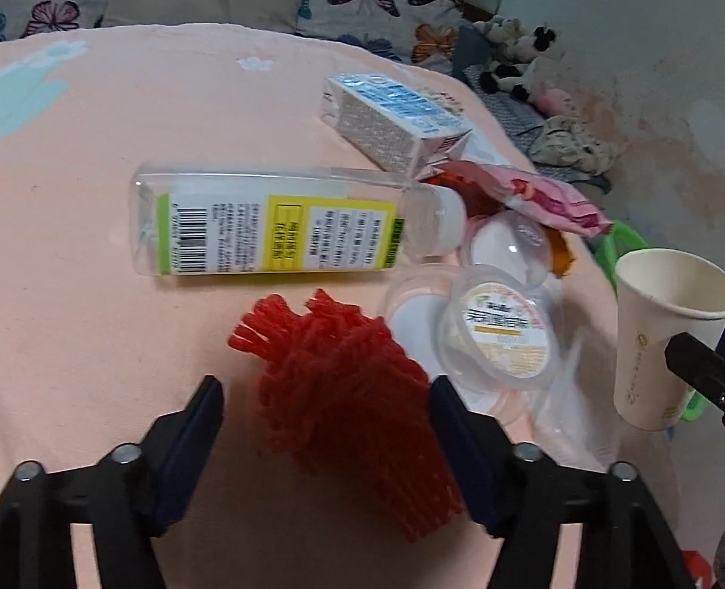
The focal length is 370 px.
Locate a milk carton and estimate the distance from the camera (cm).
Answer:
[396, 121], 22.9 cm

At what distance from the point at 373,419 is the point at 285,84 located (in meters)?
0.32

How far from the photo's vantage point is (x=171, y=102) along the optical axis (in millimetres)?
237

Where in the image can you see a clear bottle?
(277,222)

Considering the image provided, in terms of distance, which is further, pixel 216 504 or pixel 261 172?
pixel 261 172

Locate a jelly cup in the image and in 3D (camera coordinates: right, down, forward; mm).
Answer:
(503, 329), at (73, 18, 179)

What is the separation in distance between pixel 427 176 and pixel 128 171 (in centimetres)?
21.0

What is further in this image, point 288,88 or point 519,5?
point 519,5

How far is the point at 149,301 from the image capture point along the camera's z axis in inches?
5.68

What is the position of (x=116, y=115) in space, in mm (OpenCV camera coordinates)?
(-185, -139, 208)

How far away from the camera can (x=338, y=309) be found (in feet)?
0.38

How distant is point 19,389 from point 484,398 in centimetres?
22.2

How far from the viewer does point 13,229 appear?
130 mm

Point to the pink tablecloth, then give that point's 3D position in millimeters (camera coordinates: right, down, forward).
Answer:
[27, 329], at (-147, 17, 111)

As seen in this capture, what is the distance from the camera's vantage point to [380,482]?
0.390ft

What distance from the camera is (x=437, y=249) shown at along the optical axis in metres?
0.19

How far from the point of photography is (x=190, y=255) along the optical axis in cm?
12.9

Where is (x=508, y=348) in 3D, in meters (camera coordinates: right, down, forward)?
(0.073, 0.027, 0.171)

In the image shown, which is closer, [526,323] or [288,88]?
[526,323]

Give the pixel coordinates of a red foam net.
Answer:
(355,413)

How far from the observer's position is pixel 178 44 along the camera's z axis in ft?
1.01

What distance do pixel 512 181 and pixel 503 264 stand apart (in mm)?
57
